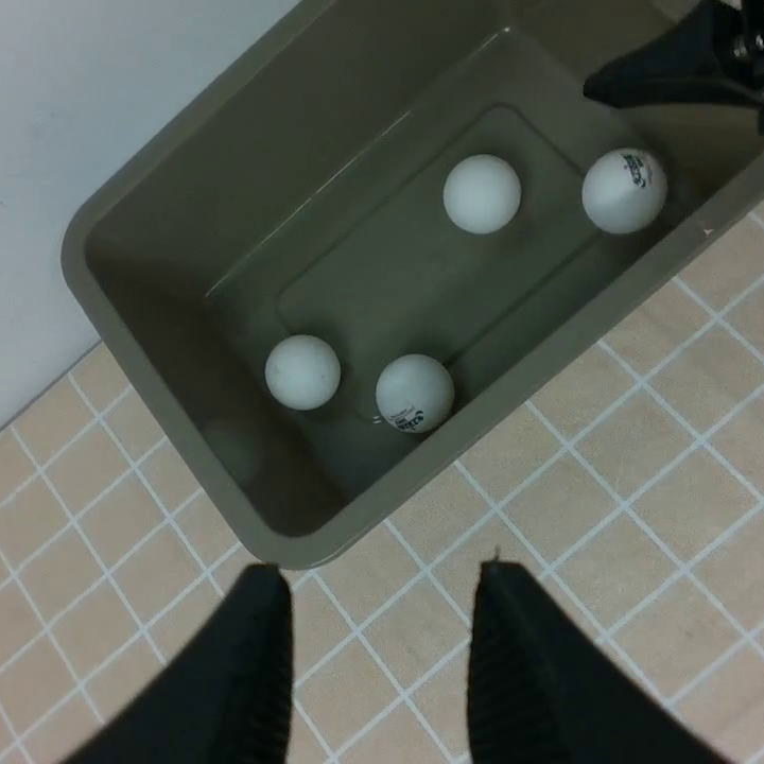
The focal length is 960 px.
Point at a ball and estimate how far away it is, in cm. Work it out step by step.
Position in the image: (480, 194)
Edge pixels: (443, 194), (521, 194)
Size in the image = 521 - 443 = 78 px
Actual size ≈ 4.0 cm
Depth = focal length · actual size / size in the image = 960 · 4.0 / 78 = 49.2 cm
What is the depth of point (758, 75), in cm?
30.8
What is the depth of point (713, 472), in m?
0.458
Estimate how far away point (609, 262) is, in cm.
49.6
